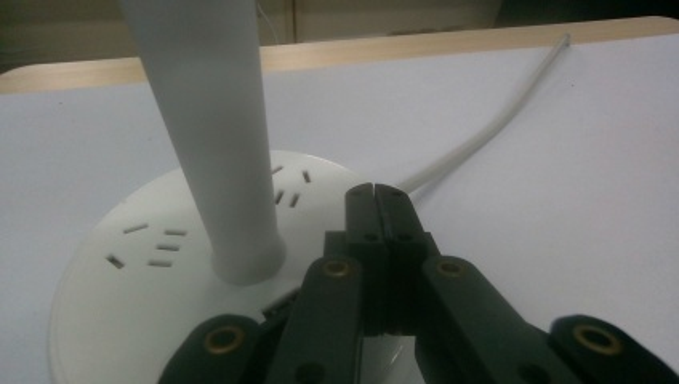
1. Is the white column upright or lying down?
upright
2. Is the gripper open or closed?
The gripper is closed, with its fingertips together.
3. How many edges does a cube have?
12 edges
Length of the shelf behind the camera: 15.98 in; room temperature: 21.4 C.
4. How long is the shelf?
The shelf is 15.98 in long.
5. Which one's further back, the surface at column 84, row 170 or the surface at column 454, row 16? Reply in plain English.
The surface at column 454, row 16, I'd say.
6. is the tapering stem at column 216, row 144 behind the surface at column 396, row 16 depth-wise
Write 1 for yes and 0 for no.
0
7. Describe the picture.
A dark gripper reaches over a white surface toward a round white base with outlet-like slots, a white column and a pale cord.
8. What distance separates the surface at column 341, row 280 from the tapering stem at column 216, row 144 (inches)? Reply in plain English.
I get 1.6 in.
9. Please compute the straight-line distance between the surface at column 396, row 16 and the surface at column 84, row 170. [inches] Reply in plain English.
My estimate is 55.8 in.
